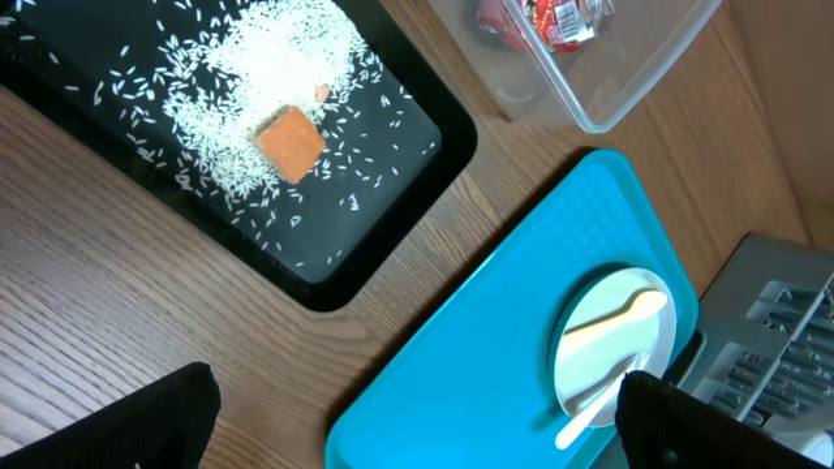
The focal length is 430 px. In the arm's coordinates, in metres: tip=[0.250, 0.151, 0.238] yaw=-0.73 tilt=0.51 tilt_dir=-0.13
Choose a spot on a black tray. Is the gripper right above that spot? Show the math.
Black tray: pixel (322, 282)
Spot straight below the gripper: (279, 226)
Offset right in the picture ≈ 0.031 m
Offset up in the picture ≈ -0.046 m
Picture right, in the arm's axes = (cos(yaw), sin(yaw)) = (cos(-0.73), sin(-0.73)) = (0.745, -0.667)
Picture up, in the arm's axes = (-sin(yaw), cos(yaw)) = (0.667, 0.745)
Move = offset right × picture right + offset up × picture up = 0.031 × (0.745, -0.667) + (-0.046) × (0.667, 0.745) = (-0.008, -0.055) m
Goal = tip + move = (0.250, 0.151) + (-0.008, -0.055) = (0.242, 0.096) m
Length of the move = √((-0.008)² + (-0.055)²) = 0.056 m
Lined up (within 0.02 m)? 0.056 ≥ 0.02, so no
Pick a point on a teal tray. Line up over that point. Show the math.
Teal tray: pixel (452, 411)
Spot straight below the gripper: (279, 226)
Offset right in the picture ≈ 0.153 m
Offset up in the picture ≈ -0.192 m
Picture right, in the arm's axes = (cos(yaw), sin(yaw)) = (cos(-0.73), sin(-0.73)) = (0.745, -0.667)
Picture up, in the arm's axes = (-sin(yaw), cos(yaw)) = (0.667, 0.745)
Move = offset right × picture right + offset up × picture up = 0.153 × (0.745, -0.667) + (-0.192) × (0.667, 0.745) = (-0.014, -0.245) m
Goal = tip + move = (0.250, 0.151) + (-0.014, -0.245) = (0.236, -0.094) m
Length of the move = √((-0.014)² + (-0.245)²) = 0.245 m
Lined up already (within 0.02 m)? 0.245 ≥ 0.02, so no
